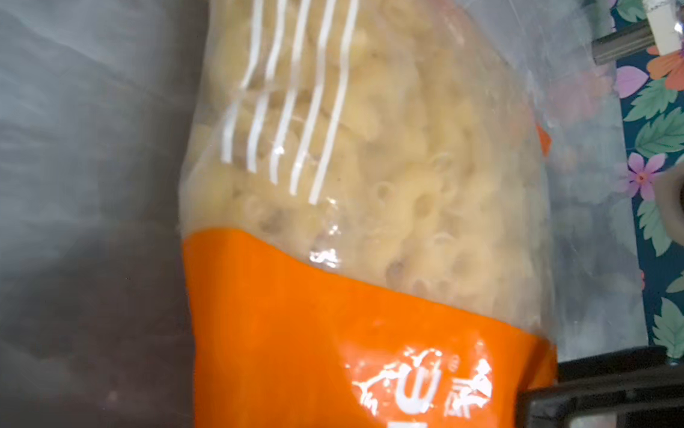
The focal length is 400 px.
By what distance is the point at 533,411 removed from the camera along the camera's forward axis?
0.461 ft

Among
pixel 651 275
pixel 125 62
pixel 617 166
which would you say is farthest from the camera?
pixel 651 275

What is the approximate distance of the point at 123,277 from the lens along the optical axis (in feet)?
0.303

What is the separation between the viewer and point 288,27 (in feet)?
0.328

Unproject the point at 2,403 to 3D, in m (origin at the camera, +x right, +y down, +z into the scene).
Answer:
(-0.068, 0.035, 0.073)

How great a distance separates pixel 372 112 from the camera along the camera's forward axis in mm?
108

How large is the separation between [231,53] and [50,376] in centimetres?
7.6

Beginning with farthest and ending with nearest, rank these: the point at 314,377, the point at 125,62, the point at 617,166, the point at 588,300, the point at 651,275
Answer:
1. the point at 651,275
2. the point at 617,166
3. the point at 588,300
4. the point at 125,62
5. the point at 314,377

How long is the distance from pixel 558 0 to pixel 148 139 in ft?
1.278

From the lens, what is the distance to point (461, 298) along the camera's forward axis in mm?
125

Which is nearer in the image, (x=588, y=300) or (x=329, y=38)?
(x=329, y=38)

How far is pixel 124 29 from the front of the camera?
10.2 cm

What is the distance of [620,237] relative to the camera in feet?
1.521

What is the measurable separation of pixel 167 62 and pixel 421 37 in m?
0.074

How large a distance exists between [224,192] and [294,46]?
0.040 m

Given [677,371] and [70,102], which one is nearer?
[70,102]

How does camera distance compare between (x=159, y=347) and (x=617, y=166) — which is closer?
(x=159, y=347)

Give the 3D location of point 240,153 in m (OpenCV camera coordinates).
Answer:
(-0.021, -0.011, 0.083)

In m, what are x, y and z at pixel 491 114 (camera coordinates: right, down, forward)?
(0.053, -0.032, 0.155)

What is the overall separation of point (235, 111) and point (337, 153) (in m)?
0.025

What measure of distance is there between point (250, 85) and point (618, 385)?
0.148 metres

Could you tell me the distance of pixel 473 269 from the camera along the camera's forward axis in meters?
0.131

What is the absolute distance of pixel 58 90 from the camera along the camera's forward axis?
0.089 meters
